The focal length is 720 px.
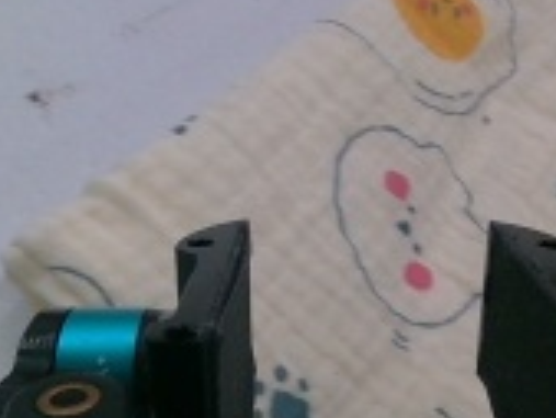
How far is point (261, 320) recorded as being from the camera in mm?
150

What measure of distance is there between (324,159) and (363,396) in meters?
0.059

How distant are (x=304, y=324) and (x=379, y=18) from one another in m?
0.102

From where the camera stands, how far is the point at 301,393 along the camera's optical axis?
14.5 centimetres

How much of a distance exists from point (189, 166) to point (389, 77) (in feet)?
0.228

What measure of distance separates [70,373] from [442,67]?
0.551 feet

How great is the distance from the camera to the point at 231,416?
79mm

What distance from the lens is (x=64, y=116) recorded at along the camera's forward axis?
7.81 inches

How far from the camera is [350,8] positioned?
0.693ft

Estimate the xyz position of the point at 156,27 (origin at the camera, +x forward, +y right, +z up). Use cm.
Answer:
(22.9, -3.8, 5.7)

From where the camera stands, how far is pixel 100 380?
7.1cm

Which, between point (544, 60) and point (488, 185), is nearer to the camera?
point (488, 185)

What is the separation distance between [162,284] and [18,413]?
0.080 metres

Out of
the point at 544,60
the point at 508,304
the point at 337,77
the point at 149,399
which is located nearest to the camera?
the point at 149,399

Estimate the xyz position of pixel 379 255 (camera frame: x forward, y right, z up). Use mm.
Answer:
(172, 25, -11)

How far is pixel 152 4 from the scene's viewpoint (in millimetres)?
236

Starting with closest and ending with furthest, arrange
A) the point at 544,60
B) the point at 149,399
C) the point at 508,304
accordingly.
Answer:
the point at 149,399
the point at 508,304
the point at 544,60

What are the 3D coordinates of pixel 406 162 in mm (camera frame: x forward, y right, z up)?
(189, 34, 12)

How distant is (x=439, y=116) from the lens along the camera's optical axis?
0.204 meters

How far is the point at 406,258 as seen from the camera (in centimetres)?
17.5

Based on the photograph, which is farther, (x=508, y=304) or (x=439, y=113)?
(x=439, y=113)

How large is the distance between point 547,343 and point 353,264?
0.280 ft

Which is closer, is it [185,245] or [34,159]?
[185,245]
